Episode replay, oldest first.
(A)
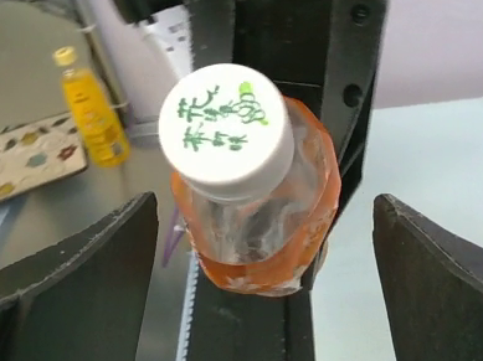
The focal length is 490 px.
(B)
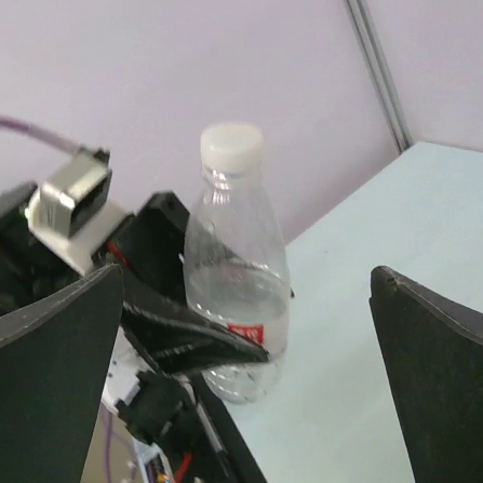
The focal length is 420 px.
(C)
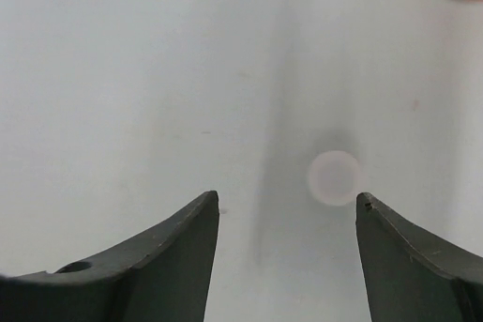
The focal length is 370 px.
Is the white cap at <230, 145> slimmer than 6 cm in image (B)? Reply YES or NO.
YES
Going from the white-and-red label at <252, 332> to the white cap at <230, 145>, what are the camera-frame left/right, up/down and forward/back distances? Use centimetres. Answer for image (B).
1.1 cm to the left, 10.7 cm up, 5.7 cm back
